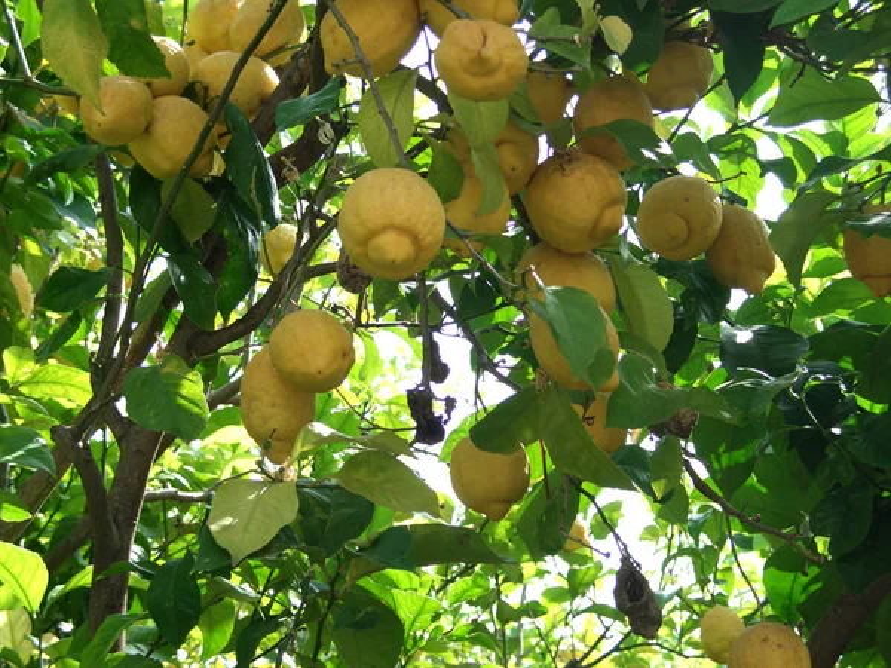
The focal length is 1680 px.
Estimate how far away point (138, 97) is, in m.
1.571
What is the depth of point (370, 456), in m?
1.415
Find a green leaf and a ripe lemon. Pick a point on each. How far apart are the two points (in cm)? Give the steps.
Green leaf: at (820, 98), depth ≈ 182.6 cm
Ripe lemon: at (273, 407), depth ≈ 149.3 cm
Offset in the image plane ≈ 64.6 cm
Depth offset = 182.6 - 149.3 = 33.3 cm
Distance = √(offset in the image plane² + depth offset²) = √(64.6² + 33.3²) = 72.7 cm
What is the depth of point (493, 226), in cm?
151.3
